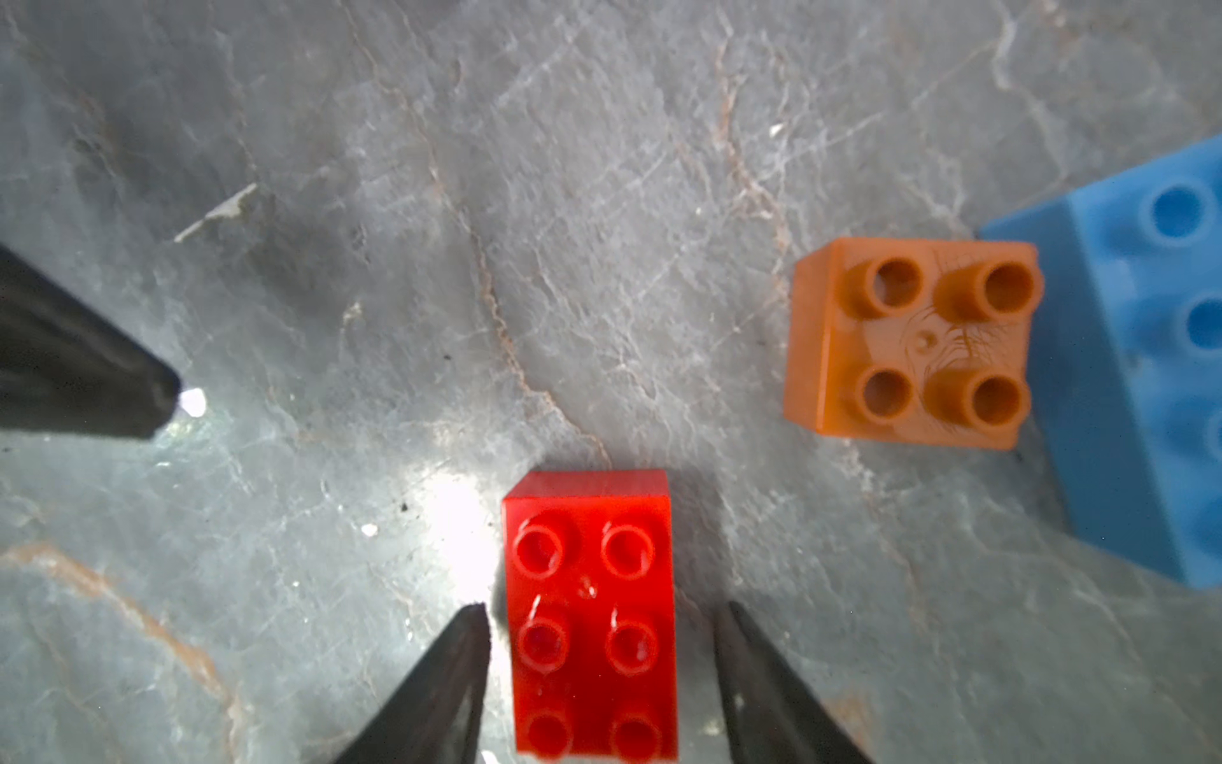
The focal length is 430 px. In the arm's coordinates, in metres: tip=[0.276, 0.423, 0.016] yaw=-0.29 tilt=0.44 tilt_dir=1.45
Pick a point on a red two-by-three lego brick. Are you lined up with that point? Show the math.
Red two-by-three lego brick: pixel (589, 562)
Spot straight below the gripper: (602, 625)
Error right in the picture ≈ -0.002 m
Error up in the picture ≈ 0.020 m
Picture right, in the arm's axes = (cos(yaw), sin(yaw)) = (cos(-0.29), sin(-0.29)) = (0.958, -0.286)
Picture up, in the arm's axes = (-sin(yaw), cos(yaw)) = (0.286, 0.958)
Move = error right * picture right + error up * picture up = -0.002 * (0.958, -0.286) + 0.020 * (0.286, 0.958) = (0.004, 0.020) m
Goal = tip + move = (0.276, 0.423) + (0.004, 0.020) = (0.280, 0.443) m
Distance to move = sqrt(0.004^2 + 0.020^2) = 0.02040 m
Lined up (within 0.02 m)? 0.02040 >= 0.02, so no
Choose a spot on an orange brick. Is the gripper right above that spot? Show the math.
Orange brick: pixel (912, 344)
Spot straight below the gripper: (602, 625)
Error right in the picture ≈ 0.052 m
Error up in the picture ≈ 0.058 m
Picture right, in the arm's axes = (cos(yaw), sin(yaw)) = (cos(-0.29), sin(-0.29)) = (0.958, -0.286)
Picture up, in the arm's axes = (-sin(yaw), cos(yaw)) = (0.286, 0.958)
Move = error right * picture right + error up * picture up = 0.052 * (0.958, -0.286) + 0.058 * (0.286, 0.958) = (0.066, 0.041) m
Goal = tip + move = (0.276, 0.423) + (0.066, 0.041) = (0.342, 0.464) m
Distance to move = sqrt(0.066^2 + 0.041^2) = 0.078 m
Lined up (within 0.02 m)? 0.078 >= 0.02, so no
